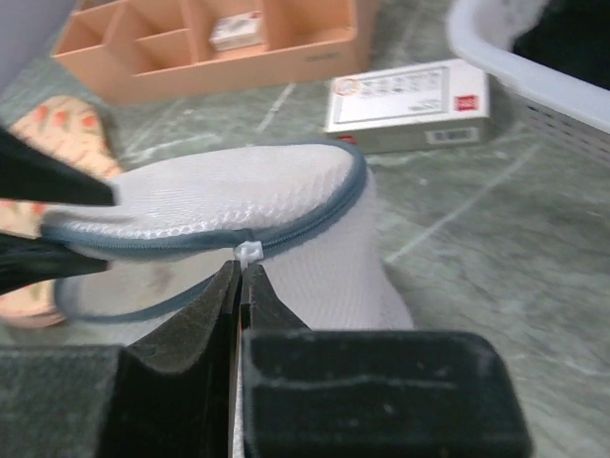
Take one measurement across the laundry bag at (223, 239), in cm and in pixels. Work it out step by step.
Actual span ≈ 12.8 cm
Endpoints: (70, 246), (376, 234)
Apparent span = √((376 − 70)² + (246 − 234)²) = 306 px
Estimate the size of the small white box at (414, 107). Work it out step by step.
Actual span ≈ 11.0 cm
Endpoints: (327, 118), (488, 98)
Apparent span = √((488 − 327)² + (118 − 98)²) = 162 px
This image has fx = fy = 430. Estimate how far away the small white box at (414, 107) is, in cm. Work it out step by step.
Distance = focal length × actual span ÷ apparent span = 430 × 11.0 ÷ 162 = 29.2 cm
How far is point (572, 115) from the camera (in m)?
0.19
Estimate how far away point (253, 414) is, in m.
0.03
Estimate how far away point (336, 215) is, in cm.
17.3
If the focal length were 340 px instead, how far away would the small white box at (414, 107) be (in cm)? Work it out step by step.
Distance = focal length × actual span ÷ apparent span = 340 × 11.0 ÷ 162 = 23.1 cm
